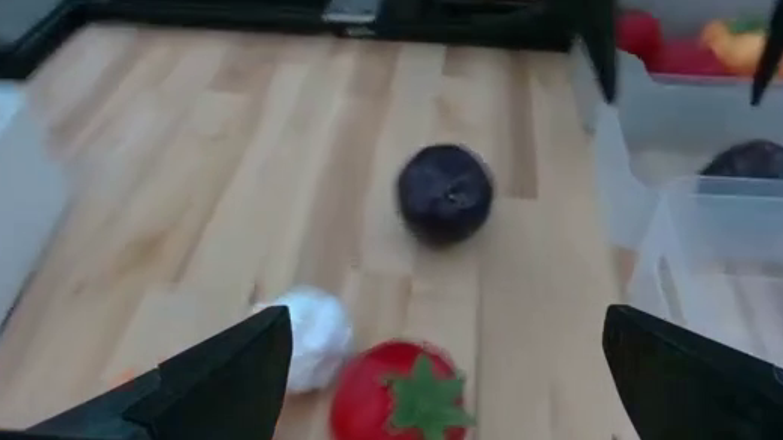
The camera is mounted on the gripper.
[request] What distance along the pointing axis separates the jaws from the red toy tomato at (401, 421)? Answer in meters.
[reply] 0.074 m
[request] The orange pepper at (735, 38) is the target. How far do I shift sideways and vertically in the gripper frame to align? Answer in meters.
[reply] Right 0.265 m; up 0.081 m
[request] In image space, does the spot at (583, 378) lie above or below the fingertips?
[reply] Below
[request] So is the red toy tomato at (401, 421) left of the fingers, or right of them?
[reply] Left
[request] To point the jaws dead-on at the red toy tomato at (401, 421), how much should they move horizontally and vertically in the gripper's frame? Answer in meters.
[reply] Left 0.011 m; down 0.086 m
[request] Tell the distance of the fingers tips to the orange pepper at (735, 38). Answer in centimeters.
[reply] 44.1 cm
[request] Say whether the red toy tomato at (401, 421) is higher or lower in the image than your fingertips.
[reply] Lower
